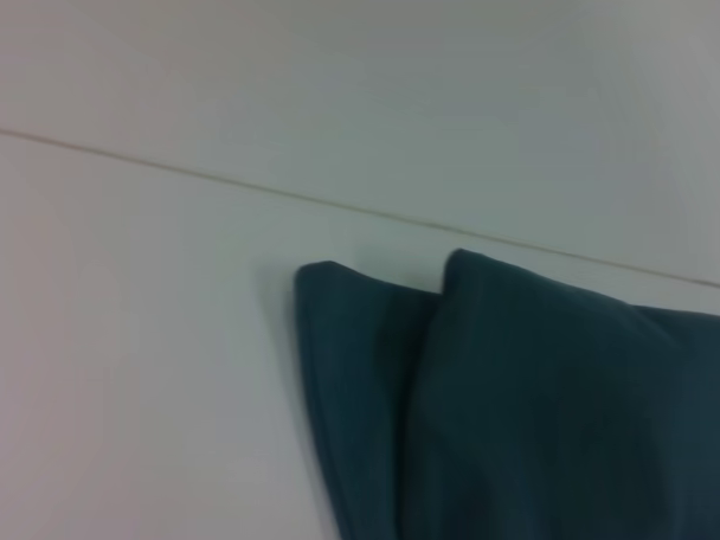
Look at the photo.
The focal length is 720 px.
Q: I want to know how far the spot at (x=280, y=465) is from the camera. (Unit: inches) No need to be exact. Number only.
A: 8
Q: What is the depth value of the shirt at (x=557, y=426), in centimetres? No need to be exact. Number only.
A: 24
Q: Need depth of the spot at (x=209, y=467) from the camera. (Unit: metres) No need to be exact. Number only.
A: 0.20
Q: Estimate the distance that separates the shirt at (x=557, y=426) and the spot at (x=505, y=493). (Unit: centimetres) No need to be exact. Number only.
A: 4
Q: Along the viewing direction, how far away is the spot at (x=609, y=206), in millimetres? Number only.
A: 368
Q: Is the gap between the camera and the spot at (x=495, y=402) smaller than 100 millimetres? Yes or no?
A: no
